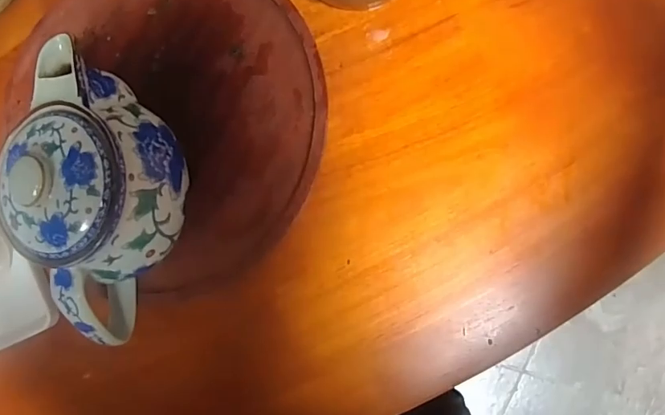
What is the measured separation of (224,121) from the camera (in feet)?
1.020

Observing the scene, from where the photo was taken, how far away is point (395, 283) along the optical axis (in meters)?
0.313

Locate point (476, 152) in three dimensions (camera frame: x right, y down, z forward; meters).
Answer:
(0.095, -0.035, 0.313)

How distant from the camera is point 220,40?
1.028ft

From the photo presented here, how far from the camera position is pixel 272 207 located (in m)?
0.300

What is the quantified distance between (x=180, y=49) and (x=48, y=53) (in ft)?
0.342

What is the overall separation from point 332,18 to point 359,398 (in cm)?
25.6

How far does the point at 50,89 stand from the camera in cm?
22.2

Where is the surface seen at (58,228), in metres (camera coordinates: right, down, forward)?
(-0.132, 0.013, 0.213)

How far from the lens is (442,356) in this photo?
1.012ft

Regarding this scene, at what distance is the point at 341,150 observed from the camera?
31.7cm

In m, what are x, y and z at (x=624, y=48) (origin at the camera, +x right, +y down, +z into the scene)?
(0.217, -0.112, 0.306)

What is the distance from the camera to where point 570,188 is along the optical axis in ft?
1.008

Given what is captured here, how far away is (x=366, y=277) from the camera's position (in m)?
0.314

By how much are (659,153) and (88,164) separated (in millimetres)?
367
